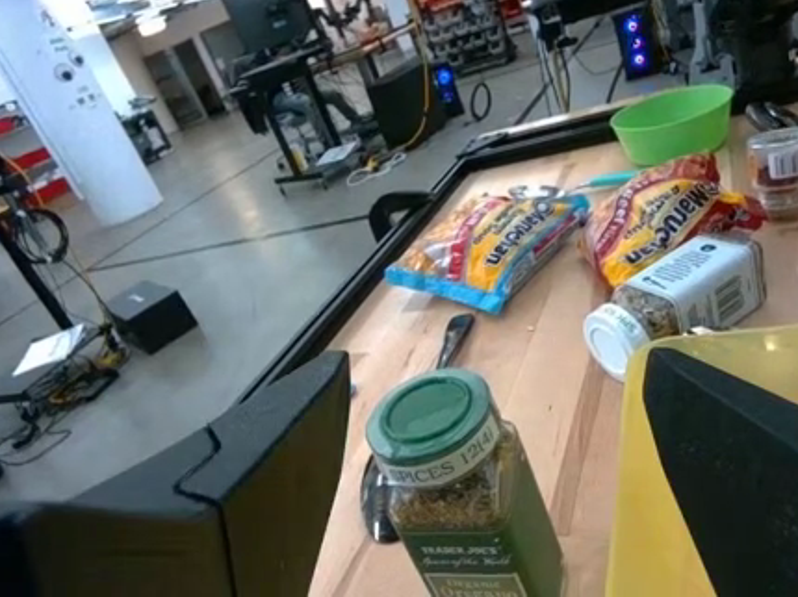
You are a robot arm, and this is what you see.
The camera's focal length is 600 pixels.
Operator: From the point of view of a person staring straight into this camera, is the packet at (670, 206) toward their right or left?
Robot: left
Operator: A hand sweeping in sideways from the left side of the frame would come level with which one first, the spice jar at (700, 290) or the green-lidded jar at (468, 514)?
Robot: the green-lidded jar
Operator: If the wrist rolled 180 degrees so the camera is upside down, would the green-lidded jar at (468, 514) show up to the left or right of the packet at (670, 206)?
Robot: right
